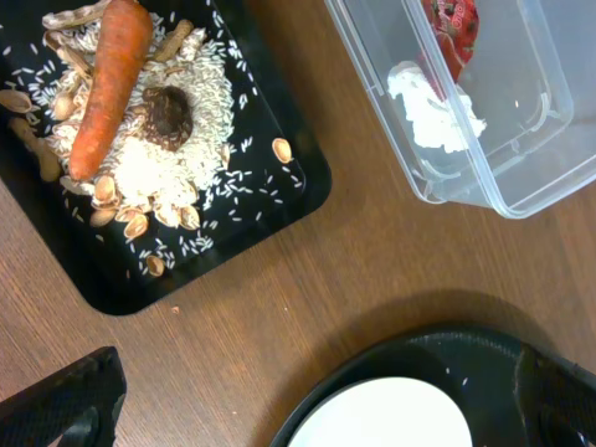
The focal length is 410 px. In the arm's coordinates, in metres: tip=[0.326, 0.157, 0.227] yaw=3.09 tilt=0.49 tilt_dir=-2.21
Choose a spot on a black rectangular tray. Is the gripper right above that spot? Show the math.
Black rectangular tray: pixel (284, 198)
Spot straight below the gripper: (239, 252)
Offset right in the image: about 0.037 m
Offset up in the image: about 0.042 m
Image right, in the arm's axes = (cos(yaw), sin(yaw)) = (cos(3.09), sin(3.09)) = (-0.999, 0.052)
Image up, in the arm's axes = (-sin(yaw), cos(yaw)) = (-0.052, -0.999)
Move = offset right * image right + offset up * image up = 0.037 * (-0.999, 0.052) + 0.042 * (-0.052, -0.999) = (-0.039, -0.040) m
Goal = tip + move = (0.326, 0.157) + (-0.039, -0.040) = (0.287, 0.117) m
Length of the move = sqrt((-0.039)^2 + (-0.040)^2) = 0.056 m
Lined up (within 0.02 m)? 0.056 >= 0.02, so no
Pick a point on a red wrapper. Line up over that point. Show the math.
Red wrapper: pixel (452, 19)
Spot straight below the gripper: (239, 252)
Offset right in the image: about 0.168 m
Offset up in the image: about 0.190 m
Image right, in the arm's axes = (cos(yaw), sin(yaw)) = (cos(3.09), sin(3.09)) = (-0.999, 0.052)
Image up, in the arm's axes = (-sin(yaw), cos(yaw)) = (-0.052, -0.999)
Move = offset right * image right + offset up * image up = 0.168 * (-0.999, 0.052) + 0.190 * (-0.052, -0.999) = (-0.178, -0.181) m
Goal = tip + move = (0.326, 0.157) + (-0.178, -0.181) = (0.148, -0.024) m
Length of the move = sqrt((-0.178)^2 + (-0.181)^2) = 0.254 m
Lined up already (within 0.02 m)? 0.254 >= 0.02, so no
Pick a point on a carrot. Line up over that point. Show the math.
Carrot: pixel (111, 81)
Spot straight below the gripper: (239, 252)
Offset right in the image: about -0.084 m
Offset up in the image: about 0.116 m
Image right, in the arm's axes = (cos(yaw), sin(yaw)) = (cos(3.09), sin(3.09)) = (-0.999, 0.052)
Image up, in the arm's axes = (-sin(yaw), cos(yaw)) = (-0.052, -0.999)
Move = offset right * image right + offset up * image up = -0.084 * (-0.999, 0.052) + 0.116 * (-0.052, -0.999) = (0.078, -0.120) m
Goal = tip + move = (0.326, 0.157) + (0.078, -0.120) = (0.404, 0.037) m
Length of the move = sqrt(0.078^2 + (-0.120)^2) = 0.143 m
Lined up already (within 0.02 m)? 0.143 >= 0.02, so no
